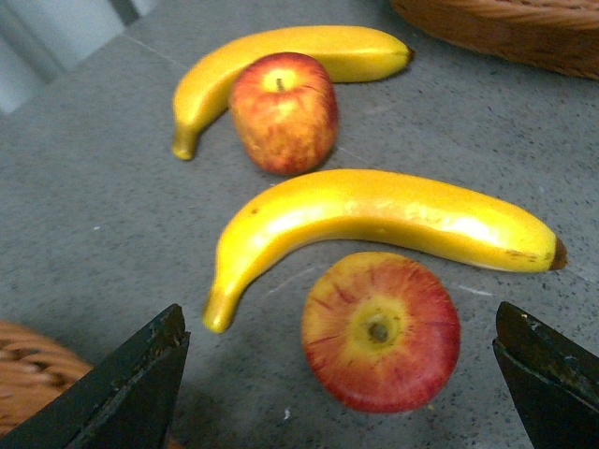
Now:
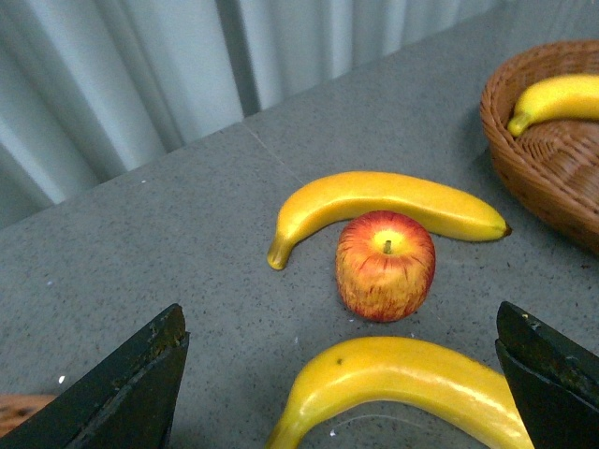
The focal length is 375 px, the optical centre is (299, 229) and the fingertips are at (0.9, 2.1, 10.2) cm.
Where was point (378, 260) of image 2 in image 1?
[269, 98]
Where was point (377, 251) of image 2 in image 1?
[267, 91]
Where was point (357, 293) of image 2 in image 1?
[261, 142]
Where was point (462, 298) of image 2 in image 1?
[379, 134]
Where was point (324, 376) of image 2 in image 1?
[243, 231]
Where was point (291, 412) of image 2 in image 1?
[221, 276]
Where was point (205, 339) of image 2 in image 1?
[126, 245]
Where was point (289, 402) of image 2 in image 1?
[217, 268]
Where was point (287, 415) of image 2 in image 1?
[218, 280]
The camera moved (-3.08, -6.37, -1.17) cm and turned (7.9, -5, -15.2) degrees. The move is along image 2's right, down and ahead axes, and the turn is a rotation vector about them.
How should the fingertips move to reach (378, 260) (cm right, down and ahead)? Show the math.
Same point in image 1: (269, 98)
Lens distortion: small
Without the rotation = (269, 98) rotated by (-7.9, 5, 15.2) degrees = (329, 154)
Disparity in y = 154 - 260 = -106 px
Pixels from centre = 154 - 229 = -75 px
Depth = (focal length * move down - pixels from centre * move ahead) / disparity = (375 * (-6.37) - (-75) * (-1.17)) / (-106) = (-2388.75 - 87.75) / (-106) = -2476.5 / (-106) = 23.4 cm
Right of the camera = (x - centre x) * depth / focal length = (378 - 299) * 23.4 / 375 = 4.9 cm
Down from the camera = (y - centre y) * depth / focal length = (260 - 229) * 23.4 / 375 = 1.9 cm
Offset = (right, down, depth) - fingertips = (4.9, 1.9, 23.4) - (0.9, 2.1, 10.2) = (4.0, -0.2, 13.2) cm
If I closed now, would that point be between the fingertips? no
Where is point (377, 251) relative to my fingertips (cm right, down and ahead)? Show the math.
Same point in image 1: (267, 91)
Lens distortion: small
Without the rotation = (267, 91) rotated by (-7.9, 5, 15.2) degrees = (329, 148)
Disparity in y = 148 - 251 = -103 px
Pixels from centre = 148 - 229 = -81 px
Depth = (focal length * move down - pixels from centre * move ahead) / disparity = (375 * (-6.37) - (-81) * (-1.17)) / (-103) = (-2388.75 - 94.77) / (-103) = -2483.52 / (-103) = 24.1 cm
Right of the camera = (x - centre x) * depth / focal length = (377 - 299) * 24.1 / 375 = 5.0 cm
Down from the camera = (y - centre y) * depth / focal length = (251 - 229) * 24.1 / 375 = 1.4 cm
Offset = (right, down, depth) - fingertips = (5.0, 1.4, 24.1) - (0.9, 2.1, 10.2) = (4.1, -0.7, 13.9) cm
If I closed now, would that point be between the fingertips? no
